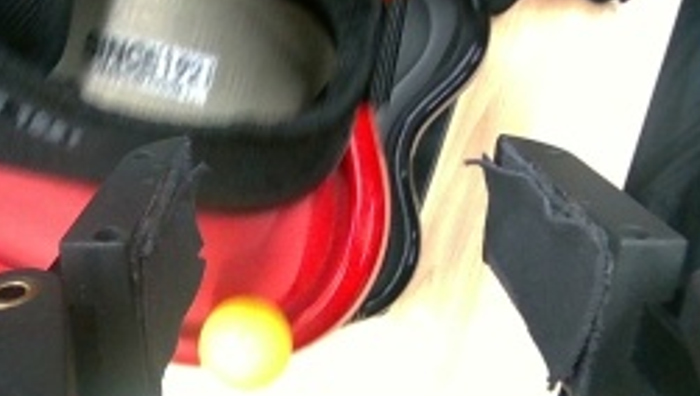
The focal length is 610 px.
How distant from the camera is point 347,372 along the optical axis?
1.772 ft

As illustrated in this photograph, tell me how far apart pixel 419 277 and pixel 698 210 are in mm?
247

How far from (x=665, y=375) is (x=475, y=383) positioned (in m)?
0.466

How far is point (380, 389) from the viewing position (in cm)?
53.3

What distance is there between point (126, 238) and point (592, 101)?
0.507 metres

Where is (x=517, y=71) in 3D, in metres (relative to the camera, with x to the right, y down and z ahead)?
(0.143, -0.109, 0.533)

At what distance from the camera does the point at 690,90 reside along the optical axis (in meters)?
0.580

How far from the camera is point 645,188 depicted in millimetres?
582

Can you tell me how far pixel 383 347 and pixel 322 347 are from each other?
2.18 inches

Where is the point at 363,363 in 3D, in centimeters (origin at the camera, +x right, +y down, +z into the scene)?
(1.1, 14.6, 53.8)

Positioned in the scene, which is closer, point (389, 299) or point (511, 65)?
point (389, 299)

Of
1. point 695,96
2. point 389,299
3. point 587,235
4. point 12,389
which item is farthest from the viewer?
point 695,96

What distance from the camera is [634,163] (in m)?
0.585

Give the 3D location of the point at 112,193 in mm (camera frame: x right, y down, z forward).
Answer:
(-35, -1, 85)

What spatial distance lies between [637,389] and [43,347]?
0.252 ft

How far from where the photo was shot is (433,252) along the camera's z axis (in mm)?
534

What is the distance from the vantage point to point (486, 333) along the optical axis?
52.0 centimetres

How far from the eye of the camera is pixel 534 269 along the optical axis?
99 millimetres

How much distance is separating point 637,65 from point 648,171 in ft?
0.379

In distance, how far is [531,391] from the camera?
51.0cm

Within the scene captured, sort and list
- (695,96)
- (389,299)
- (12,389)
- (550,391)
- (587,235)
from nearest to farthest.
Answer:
(12,389), (587,235), (389,299), (550,391), (695,96)

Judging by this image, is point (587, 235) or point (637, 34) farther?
point (637, 34)

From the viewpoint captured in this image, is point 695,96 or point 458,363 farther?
point 695,96
